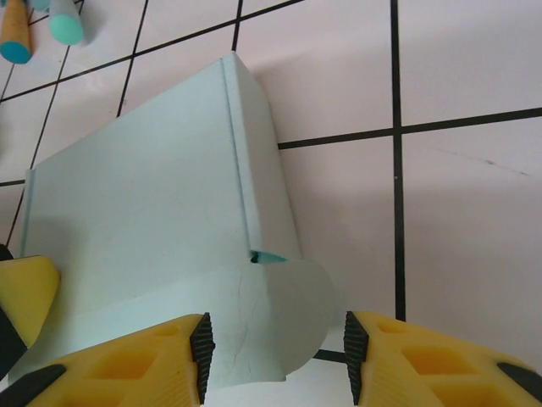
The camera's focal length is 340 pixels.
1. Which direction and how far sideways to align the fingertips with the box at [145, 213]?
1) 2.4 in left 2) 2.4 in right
1
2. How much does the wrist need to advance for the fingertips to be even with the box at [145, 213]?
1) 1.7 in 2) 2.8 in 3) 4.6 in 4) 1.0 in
2
